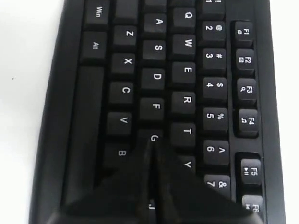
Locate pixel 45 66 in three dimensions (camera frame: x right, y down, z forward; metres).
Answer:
(-0.074, -0.032, 0.168)

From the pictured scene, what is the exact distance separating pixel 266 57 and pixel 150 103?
0.262 feet

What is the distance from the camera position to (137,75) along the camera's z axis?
0.149 metres

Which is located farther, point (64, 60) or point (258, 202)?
point (64, 60)

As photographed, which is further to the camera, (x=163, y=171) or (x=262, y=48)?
(x=262, y=48)

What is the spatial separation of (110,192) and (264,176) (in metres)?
0.105

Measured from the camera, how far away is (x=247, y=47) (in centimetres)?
15.0

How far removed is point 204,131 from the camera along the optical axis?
141mm

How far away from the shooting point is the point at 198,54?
0.150m

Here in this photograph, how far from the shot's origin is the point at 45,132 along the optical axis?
0.487 ft

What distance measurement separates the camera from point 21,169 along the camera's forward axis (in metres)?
0.157

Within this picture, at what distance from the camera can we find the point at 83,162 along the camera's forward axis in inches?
5.50

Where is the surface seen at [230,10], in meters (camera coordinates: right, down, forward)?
(0.054, -0.067, 0.156)

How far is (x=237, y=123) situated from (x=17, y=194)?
0.144m

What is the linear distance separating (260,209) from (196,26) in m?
0.115

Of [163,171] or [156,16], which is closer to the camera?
[163,171]

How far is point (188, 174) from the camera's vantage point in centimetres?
8.1

